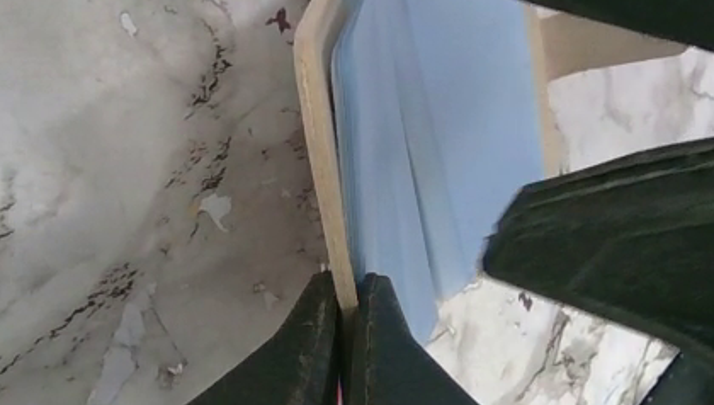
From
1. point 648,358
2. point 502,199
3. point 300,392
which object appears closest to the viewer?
point 300,392

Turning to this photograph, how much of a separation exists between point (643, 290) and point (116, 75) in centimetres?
10.7

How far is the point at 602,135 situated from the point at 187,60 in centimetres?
18.3

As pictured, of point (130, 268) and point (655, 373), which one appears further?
point (655, 373)

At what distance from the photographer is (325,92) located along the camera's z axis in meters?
0.12

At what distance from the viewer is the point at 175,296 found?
6.41 inches

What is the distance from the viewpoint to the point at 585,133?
27.5 cm

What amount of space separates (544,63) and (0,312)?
0.601 ft

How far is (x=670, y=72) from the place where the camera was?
32.2 cm

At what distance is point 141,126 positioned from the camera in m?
0.15

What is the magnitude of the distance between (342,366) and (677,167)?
49 mm

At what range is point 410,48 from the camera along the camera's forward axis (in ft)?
0.63

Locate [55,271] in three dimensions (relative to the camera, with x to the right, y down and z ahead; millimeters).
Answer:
(-58, 13, 144)

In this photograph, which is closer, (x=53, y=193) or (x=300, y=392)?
(x=300, y=392)

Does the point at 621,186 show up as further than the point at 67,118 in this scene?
No

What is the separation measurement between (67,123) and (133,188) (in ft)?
0.06

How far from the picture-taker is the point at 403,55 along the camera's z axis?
18.8 centimetres

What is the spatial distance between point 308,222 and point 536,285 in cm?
9.4

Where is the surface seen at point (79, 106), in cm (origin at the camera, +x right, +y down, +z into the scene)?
(-5.4, -1.9, 14.4)

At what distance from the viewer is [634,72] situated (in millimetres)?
298

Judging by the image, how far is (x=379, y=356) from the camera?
0.10 m

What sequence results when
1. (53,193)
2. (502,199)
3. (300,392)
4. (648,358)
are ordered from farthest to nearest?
(648,358), (502,199), (53,193), (300,392)

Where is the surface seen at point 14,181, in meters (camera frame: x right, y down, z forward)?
(-0.063, -0.004, 0.138)
